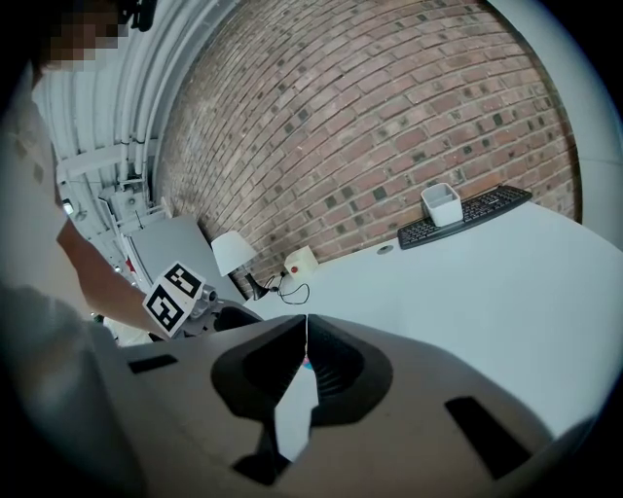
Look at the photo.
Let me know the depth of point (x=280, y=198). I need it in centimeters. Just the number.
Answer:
66.3
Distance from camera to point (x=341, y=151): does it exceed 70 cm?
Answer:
No.
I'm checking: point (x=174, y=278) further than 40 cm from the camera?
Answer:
No.
